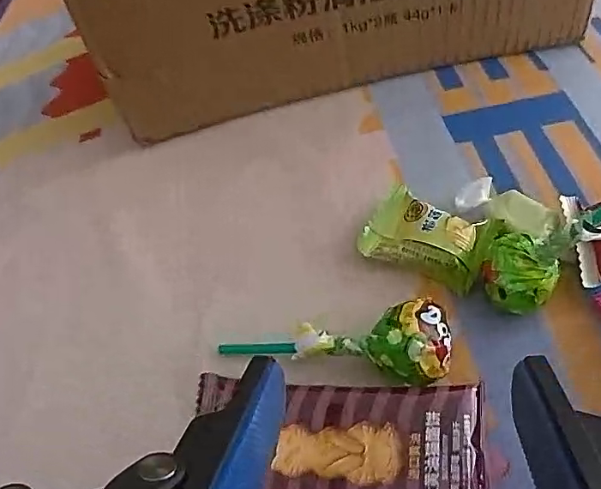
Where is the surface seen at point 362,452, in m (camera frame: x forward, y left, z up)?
(0.140, -0.016, -0.059)

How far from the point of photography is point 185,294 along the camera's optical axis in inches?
7.66

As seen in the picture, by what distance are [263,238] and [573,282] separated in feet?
0.378

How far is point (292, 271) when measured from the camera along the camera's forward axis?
0.626 ft

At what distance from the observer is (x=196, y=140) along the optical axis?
23.8 centimetres

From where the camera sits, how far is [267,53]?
21.0 cm

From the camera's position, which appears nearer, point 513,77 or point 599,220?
point 599,220

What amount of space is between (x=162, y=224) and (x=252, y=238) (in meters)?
0.042

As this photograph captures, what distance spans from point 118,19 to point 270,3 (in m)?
0.059

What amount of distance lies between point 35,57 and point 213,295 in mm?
259

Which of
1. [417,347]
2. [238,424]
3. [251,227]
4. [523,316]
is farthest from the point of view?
[251,227]

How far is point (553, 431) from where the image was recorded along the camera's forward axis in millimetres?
81

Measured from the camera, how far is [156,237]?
0.212 meters

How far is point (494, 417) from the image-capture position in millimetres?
148

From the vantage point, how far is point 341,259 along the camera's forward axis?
18.9 centimetres

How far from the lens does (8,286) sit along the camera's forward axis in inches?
8.52

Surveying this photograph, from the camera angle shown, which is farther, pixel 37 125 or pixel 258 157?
pixel 37 125

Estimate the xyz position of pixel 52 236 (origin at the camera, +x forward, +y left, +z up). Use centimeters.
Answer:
(22.7, 11.6, 0.3)

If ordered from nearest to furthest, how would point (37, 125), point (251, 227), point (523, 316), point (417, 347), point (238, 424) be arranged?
point (238, 424)
point (417, 347)
point (523, 316)
point (251, 227)
point (37, 125)

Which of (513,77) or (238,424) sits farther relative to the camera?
(513,77)

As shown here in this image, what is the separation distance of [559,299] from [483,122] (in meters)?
0.088

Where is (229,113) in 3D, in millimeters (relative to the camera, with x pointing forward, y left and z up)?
(234, 34, 59)

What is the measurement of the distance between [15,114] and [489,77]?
278mm
